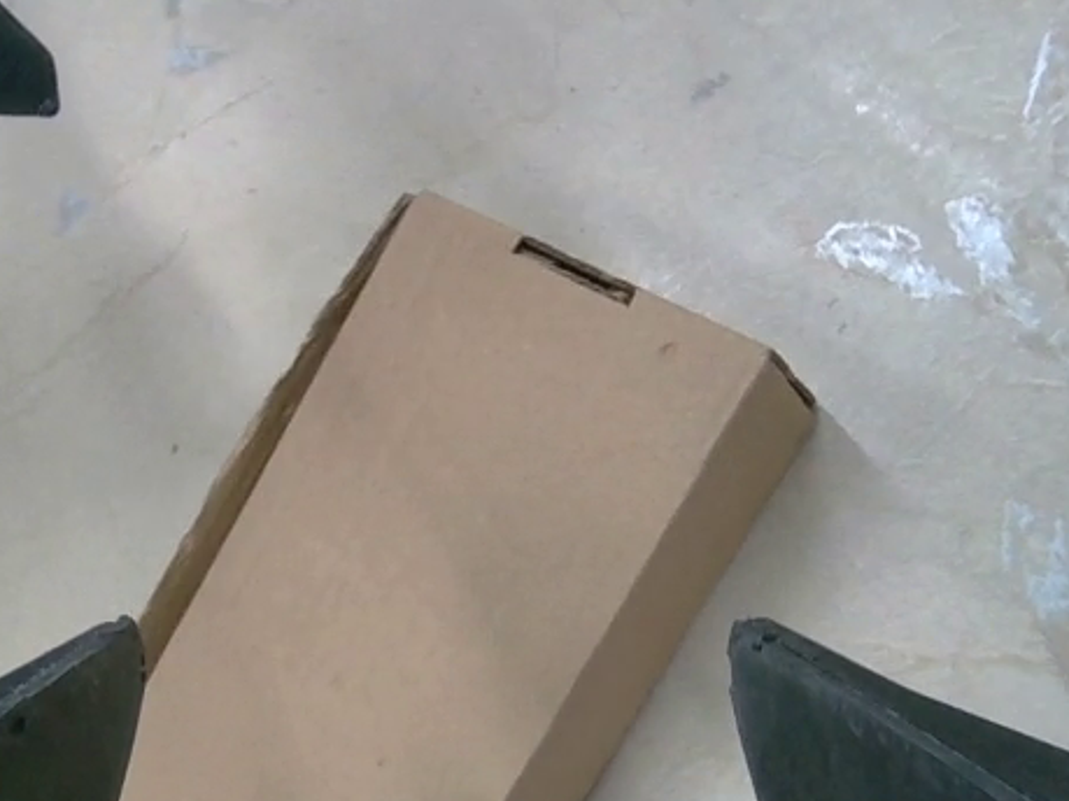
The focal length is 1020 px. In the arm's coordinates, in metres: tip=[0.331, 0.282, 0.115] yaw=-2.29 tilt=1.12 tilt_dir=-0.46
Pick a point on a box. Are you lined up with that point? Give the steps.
Box: at (508, 462)
Where the gripper would land, going straight down: (567, 631)
Error right in the picture: about -0.012 m
Error up in the picture: about 0.035 m
Picture right, in the arm's axes = (cos(yaw), sin(yaw)) = (cos(-2.29), sin(-2.29)) = (-0.659, -0.752)
Picture up, in the arm's axes = (-sin(yaw), cos(yaw)) = (0.752, -0.659)
Move = error right * picture right + error up * picture up = -0.012 * (-0.659, -0.752) + 0.035 * (0.752, -0.659) = (0.034, -0.014) m
Goal = tip + move = (0.331, 0.282) + (0.034, -0.014) = (0.365, 0.268) m
Distance to move = sqrt(0.034^2 + (-0.014)^2) = 0.037 m
Lined up (within 0.02 m)? 0.037 >= 0.02, so no
